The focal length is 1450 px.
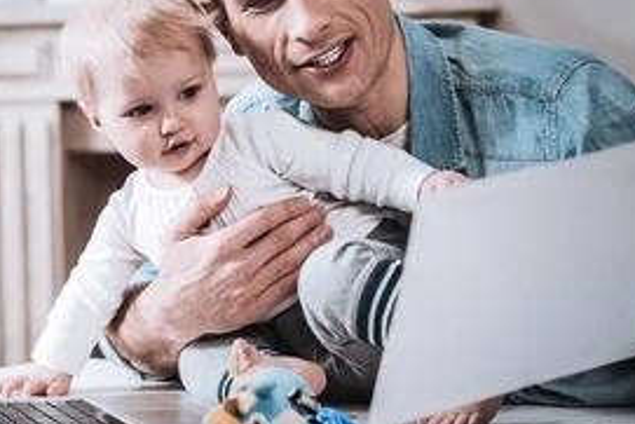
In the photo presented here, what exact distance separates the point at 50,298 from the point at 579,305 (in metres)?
2.42

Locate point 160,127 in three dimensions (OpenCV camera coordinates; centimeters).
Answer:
(-16, -9, 150)

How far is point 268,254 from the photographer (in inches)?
55.3

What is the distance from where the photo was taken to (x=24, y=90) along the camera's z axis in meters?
3.16

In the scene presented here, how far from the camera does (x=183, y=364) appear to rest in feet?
4.61

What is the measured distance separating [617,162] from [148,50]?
29.9 inches

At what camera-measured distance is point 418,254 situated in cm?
80

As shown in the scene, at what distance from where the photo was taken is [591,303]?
3.00ft

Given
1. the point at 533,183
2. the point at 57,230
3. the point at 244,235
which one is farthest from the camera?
the point at 57,230

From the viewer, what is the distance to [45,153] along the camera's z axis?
10.4ft

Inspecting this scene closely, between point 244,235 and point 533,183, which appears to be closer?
point 533,183

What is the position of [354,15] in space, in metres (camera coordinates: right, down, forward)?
(0.04, -0.19, 1.42)

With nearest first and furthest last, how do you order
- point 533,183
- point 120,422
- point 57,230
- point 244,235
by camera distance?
point 533,183 < point 120,422 < point 244,235 < point 57,230

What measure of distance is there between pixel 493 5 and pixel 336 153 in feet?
5.94

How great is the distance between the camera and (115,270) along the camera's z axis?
1.58 m

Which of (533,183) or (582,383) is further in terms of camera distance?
(582,383)

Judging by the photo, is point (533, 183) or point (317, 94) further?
point (317, 94)

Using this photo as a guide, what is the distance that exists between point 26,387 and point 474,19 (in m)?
2.09

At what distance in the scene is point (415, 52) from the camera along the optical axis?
59.5 inches

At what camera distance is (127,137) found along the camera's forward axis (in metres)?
1.51

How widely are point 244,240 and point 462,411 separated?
1.10ft

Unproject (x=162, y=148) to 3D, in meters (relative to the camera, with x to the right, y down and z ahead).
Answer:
(-0.16, -0.07, 1.51)

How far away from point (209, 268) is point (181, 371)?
0.10 m
